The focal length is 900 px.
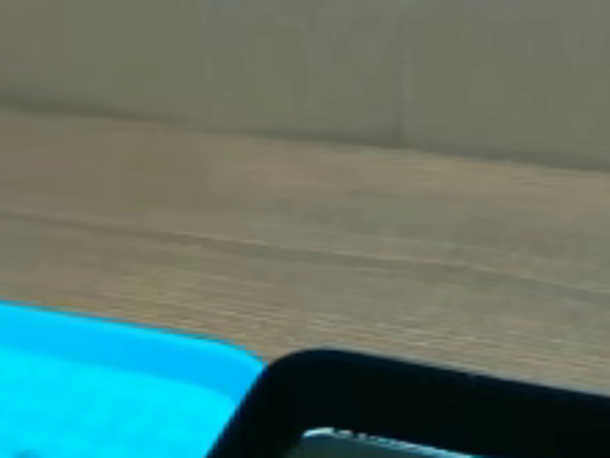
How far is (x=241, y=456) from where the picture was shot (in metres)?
0.334

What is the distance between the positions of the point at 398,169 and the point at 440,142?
1.75 inches

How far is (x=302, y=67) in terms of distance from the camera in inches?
25.59

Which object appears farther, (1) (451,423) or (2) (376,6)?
(2) (376,6)

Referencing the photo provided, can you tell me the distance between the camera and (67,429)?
389 mm

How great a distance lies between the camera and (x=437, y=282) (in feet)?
1.594

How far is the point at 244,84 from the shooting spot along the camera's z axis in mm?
672

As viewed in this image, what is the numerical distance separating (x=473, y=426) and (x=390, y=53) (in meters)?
0.337

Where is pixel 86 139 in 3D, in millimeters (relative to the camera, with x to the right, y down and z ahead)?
(-158, -67, 682)

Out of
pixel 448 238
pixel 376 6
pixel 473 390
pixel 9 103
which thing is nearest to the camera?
pixel 473 390

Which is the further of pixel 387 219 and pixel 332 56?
pixel 332 56

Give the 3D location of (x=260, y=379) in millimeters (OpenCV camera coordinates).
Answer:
(-15, 57, 349)

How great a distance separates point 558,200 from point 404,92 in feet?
0.452

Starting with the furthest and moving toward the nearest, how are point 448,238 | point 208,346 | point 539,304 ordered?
1. point 448,238
2. point 539,304
3. point 208,346

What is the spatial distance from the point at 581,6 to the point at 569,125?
0.085m

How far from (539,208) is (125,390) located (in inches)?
11.36

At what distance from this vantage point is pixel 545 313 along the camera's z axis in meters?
0.457

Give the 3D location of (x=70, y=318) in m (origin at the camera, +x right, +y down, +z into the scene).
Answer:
(-0.108, 0.042, 0.439)

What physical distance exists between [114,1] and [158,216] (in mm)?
198

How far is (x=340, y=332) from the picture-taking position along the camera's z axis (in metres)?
0.449

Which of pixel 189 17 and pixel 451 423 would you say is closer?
pixel 451 423

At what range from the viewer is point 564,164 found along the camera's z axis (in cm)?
62.2

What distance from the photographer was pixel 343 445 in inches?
14.61
